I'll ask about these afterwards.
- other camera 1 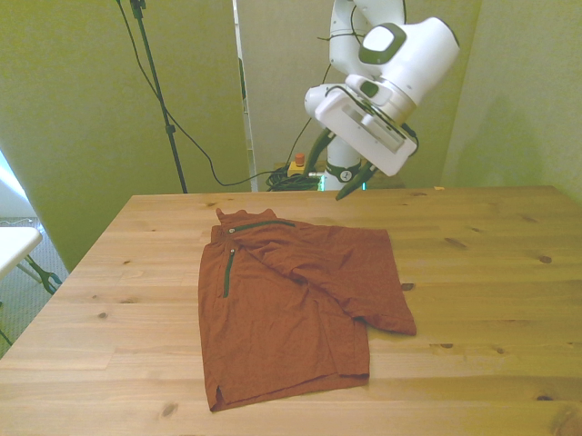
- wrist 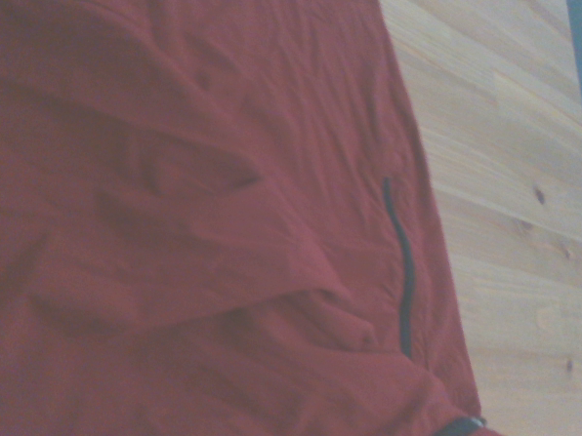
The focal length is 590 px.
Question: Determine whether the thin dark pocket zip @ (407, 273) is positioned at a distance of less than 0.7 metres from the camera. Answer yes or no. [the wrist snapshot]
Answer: yes

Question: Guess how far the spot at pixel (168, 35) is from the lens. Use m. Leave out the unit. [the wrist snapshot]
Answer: 0.298

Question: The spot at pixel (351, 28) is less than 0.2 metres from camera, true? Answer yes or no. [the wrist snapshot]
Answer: no

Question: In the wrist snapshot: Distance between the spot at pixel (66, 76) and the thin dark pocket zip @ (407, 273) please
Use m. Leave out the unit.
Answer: 0.241

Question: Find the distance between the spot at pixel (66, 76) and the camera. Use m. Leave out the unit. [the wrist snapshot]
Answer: 0.258

